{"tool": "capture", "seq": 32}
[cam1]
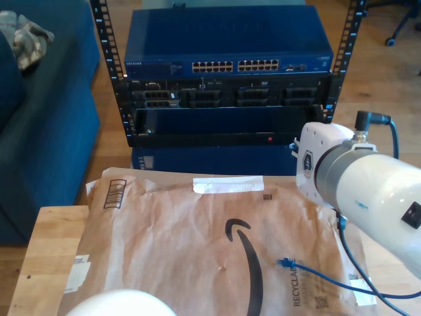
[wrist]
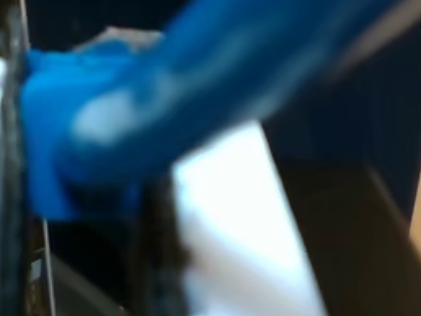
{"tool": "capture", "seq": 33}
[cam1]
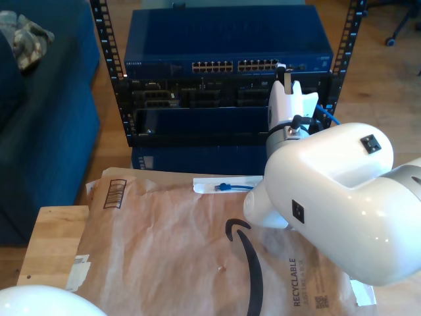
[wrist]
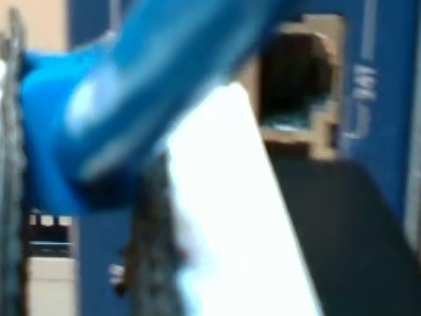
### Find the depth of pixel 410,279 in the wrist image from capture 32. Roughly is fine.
3 inches

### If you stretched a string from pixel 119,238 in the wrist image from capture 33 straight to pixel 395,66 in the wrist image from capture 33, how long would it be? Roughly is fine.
2 inches

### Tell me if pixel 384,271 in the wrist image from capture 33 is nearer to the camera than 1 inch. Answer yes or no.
no

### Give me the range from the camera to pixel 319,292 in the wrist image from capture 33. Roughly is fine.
3 inches

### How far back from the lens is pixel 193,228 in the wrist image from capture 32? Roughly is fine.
3 inches

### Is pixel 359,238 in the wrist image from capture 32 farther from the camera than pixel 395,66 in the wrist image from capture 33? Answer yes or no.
no

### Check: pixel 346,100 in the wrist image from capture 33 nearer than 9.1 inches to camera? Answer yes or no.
yes

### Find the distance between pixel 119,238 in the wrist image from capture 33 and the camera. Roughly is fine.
6 inches

